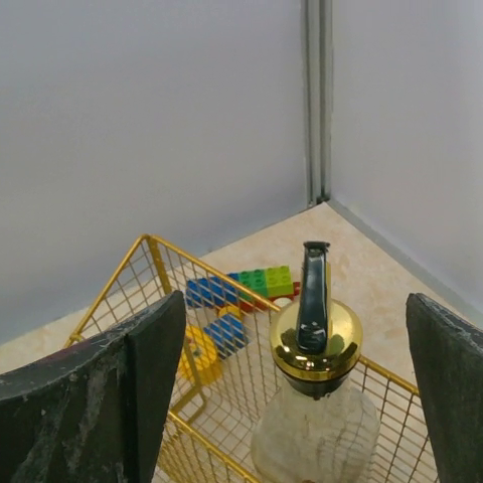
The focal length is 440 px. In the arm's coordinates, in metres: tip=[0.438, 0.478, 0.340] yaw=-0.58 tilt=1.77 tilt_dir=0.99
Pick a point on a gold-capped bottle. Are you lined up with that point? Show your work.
Gold-capped bottle: at (315, 433)
Going straight down, the gripper lands at: (296, 329)
Error right in the image ≈ 0.007 m
Error up in the image ≈ -0.006 m
Image right, in the arm's axes = (cos(yaw), sin(yaw)) = (cos(-0.58), sin(-0.58)) = (0.836, -0.548)
Image up, in the arm's axes = (-sin(yaw), cos(yaw)) = (0.548, 0.836)
Move = error right · image right + error up · image up = 0.007 · (0.836, -0.548) + (-0.006) · (0.548, 0.836) = (0.003, -0.009) m
Goal = tip + move = (0.438, 0.478) + (0.003, -0.009) = (0.441, 0.469) m
Distance to move = √(0.003² + (-0.009)²) = 0.009 m
Lined up (within 0.02 m)? 0.009 < 0.02, so yes
